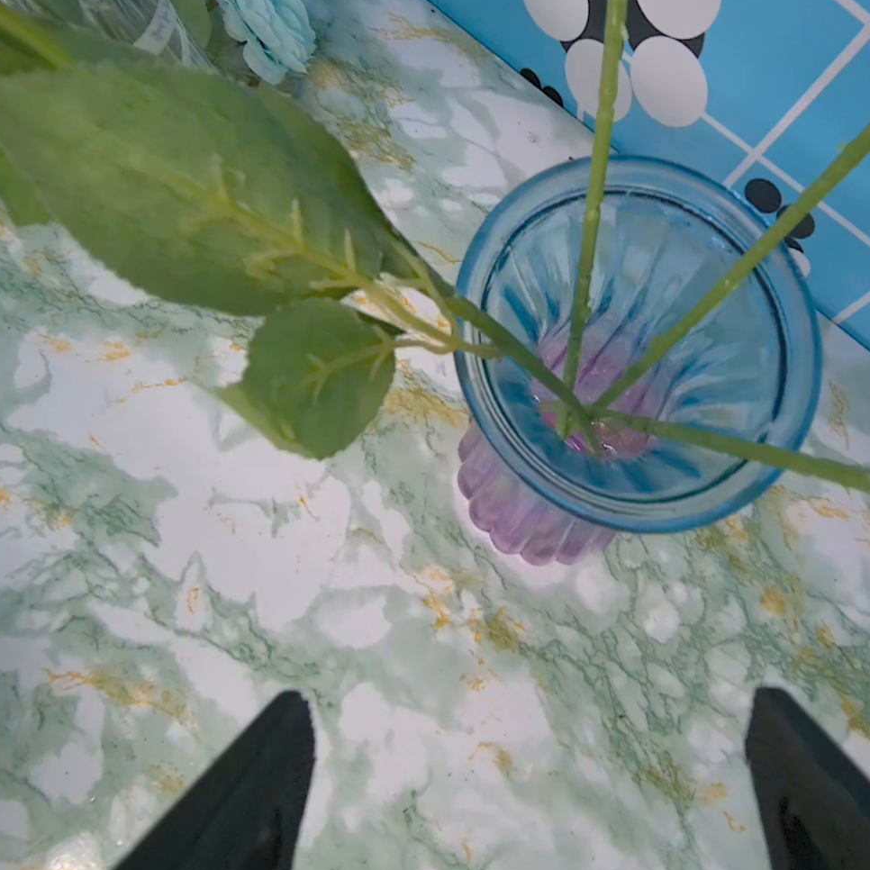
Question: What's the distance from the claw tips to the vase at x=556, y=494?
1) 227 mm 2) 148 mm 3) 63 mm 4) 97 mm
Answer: 3)

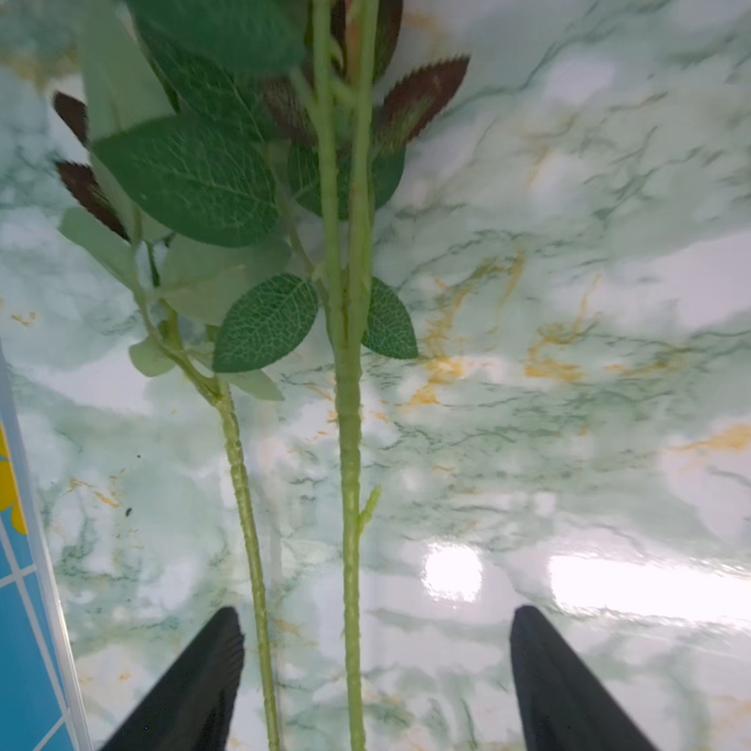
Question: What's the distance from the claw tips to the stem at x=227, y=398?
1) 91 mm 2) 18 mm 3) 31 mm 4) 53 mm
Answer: 1)

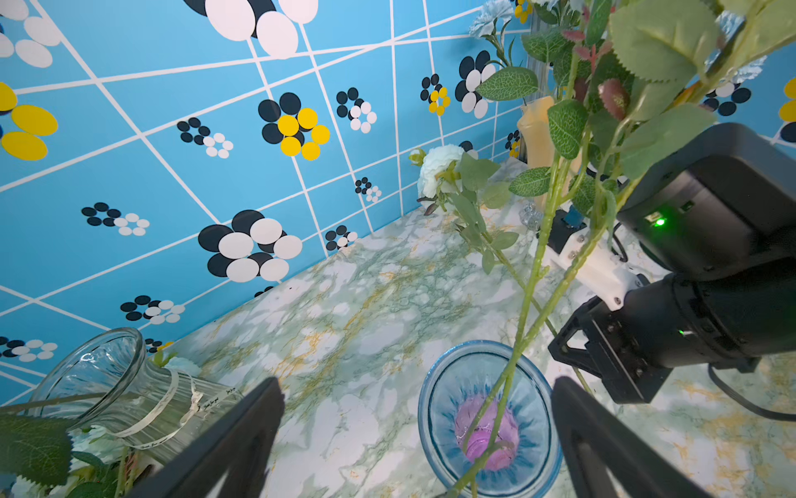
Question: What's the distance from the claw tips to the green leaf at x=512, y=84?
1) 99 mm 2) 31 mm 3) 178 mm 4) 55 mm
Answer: 3)

